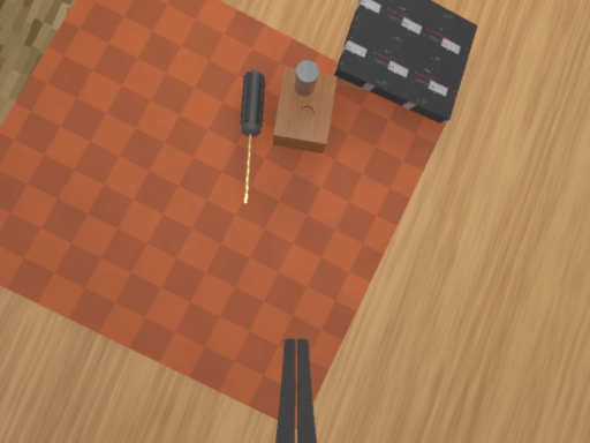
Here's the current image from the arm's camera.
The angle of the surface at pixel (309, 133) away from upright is 90 degrees.
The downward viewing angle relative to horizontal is 85 degrees.
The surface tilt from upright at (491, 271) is 90 degrees.
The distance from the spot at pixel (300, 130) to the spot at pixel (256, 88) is 3 inches.
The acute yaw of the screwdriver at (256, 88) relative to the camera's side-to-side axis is 87 degrees.
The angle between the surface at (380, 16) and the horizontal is 10 degrees.
